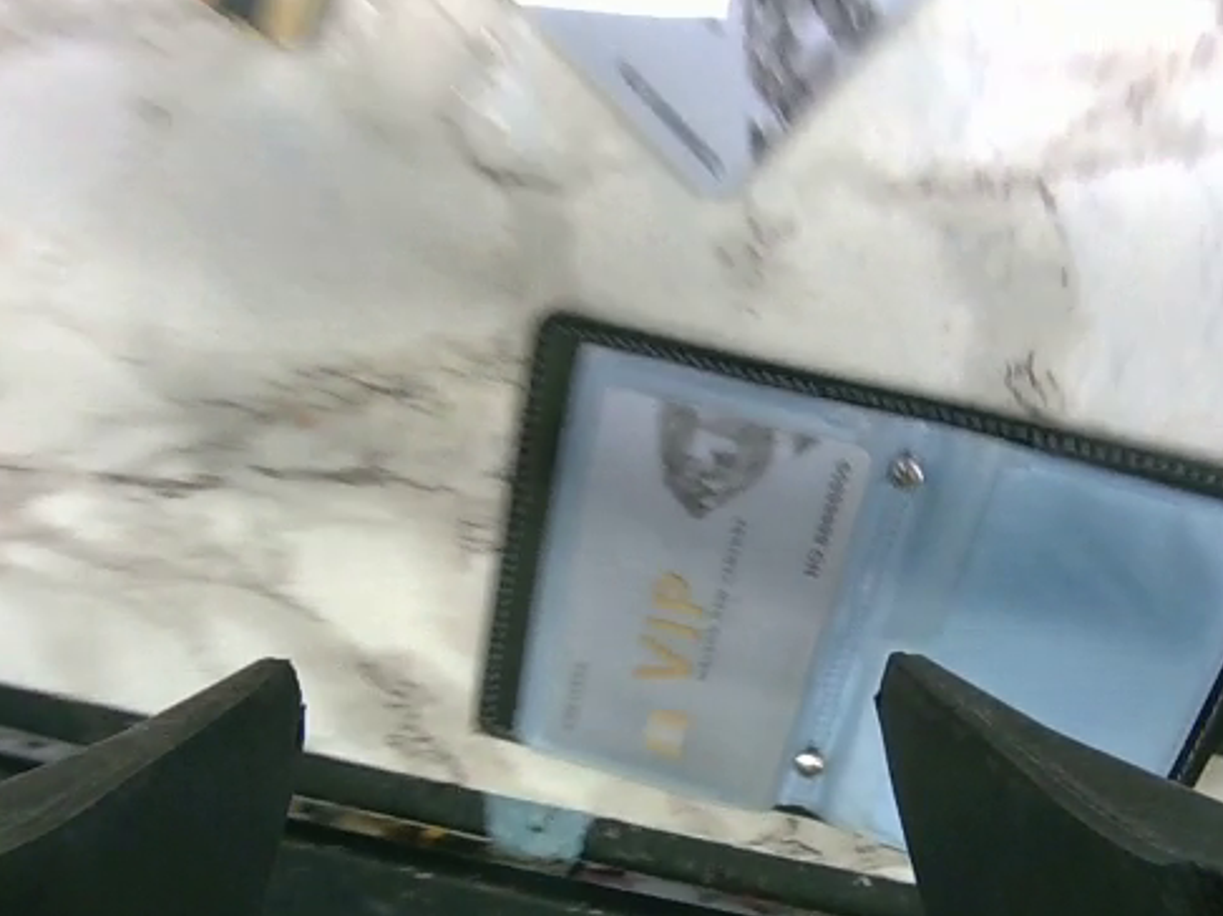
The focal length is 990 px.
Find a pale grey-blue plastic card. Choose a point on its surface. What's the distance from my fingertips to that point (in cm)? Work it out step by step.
Where the fingertips would meet: pixel (588, 685), depth ≈ 14.9 cm
Pale grey-blue plastic card: pixel (753, 542), depth ≈ 20.3 cm
Forward = object depth − fingertip depth = 20.3 − 14.9 = 5.4 cm
Right of the fingertips ≈ 3.2 cm
Down from the fingertips ≈ -2.2 cm
Distance = √(forward² + right² + down²) = √(5.4² + 3.2² + (-2.2)²) = 6.7 cm
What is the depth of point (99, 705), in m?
0.265
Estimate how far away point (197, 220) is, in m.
0.208
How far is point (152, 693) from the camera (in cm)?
25.9
